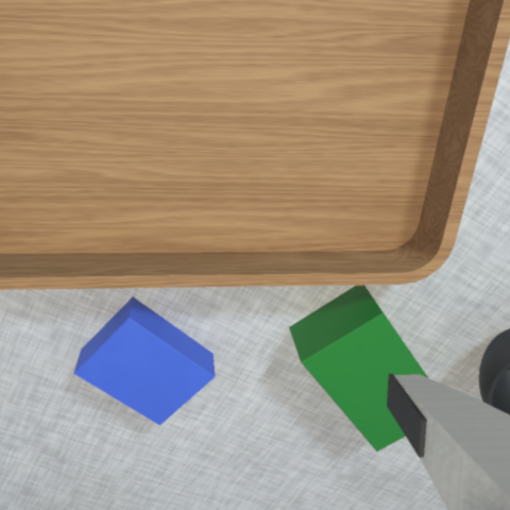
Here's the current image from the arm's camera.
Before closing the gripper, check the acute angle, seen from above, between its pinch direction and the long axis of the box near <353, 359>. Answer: About 55 degrees.
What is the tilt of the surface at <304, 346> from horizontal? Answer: About 90 degrees.
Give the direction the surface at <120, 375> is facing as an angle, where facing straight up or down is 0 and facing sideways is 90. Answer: About 0 degrees.
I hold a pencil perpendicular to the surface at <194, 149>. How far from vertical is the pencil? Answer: About 0 degrees.
